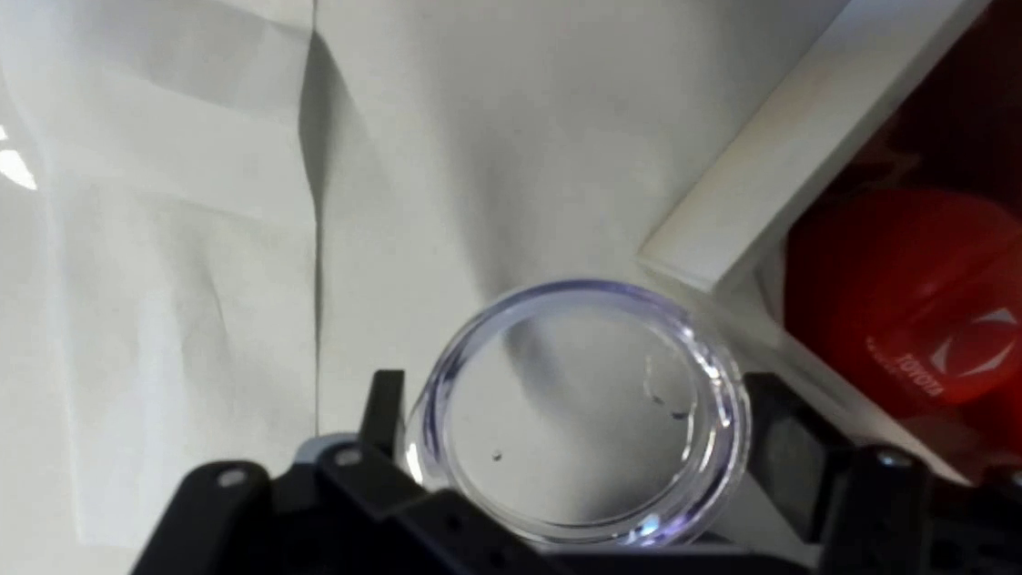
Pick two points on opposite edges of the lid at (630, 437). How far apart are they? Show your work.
True size ≈ 7.7 cm
Endpoints: (450, 340), (730, 491)
Size in pixels = √((730 - 450)² + (491 - 340)²) = 318 px
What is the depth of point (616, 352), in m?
0.21
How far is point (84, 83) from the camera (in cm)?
19.5
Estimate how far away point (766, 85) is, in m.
0.20
